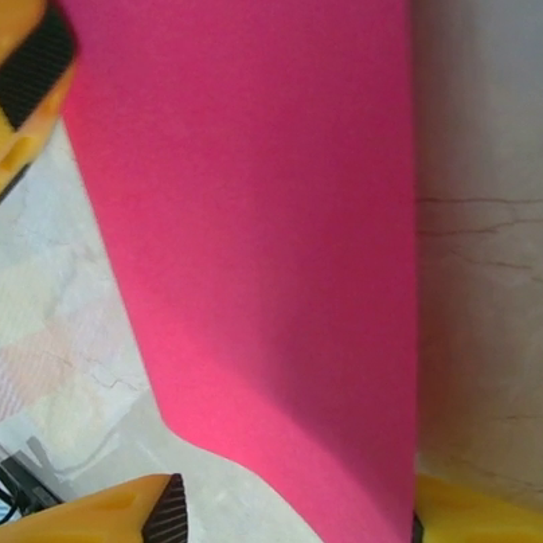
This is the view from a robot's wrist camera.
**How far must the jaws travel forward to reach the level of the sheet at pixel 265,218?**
1.8 cm

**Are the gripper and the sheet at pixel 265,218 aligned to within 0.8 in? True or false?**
false

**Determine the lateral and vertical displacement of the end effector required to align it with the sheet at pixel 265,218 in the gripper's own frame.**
0.3 cm left; 4.6 cm up

